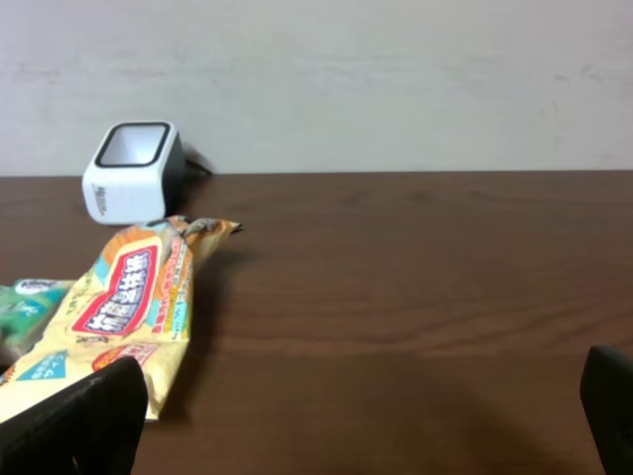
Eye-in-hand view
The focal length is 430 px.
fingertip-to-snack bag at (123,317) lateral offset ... Left by 6.6 inches
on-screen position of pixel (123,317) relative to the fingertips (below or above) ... Above
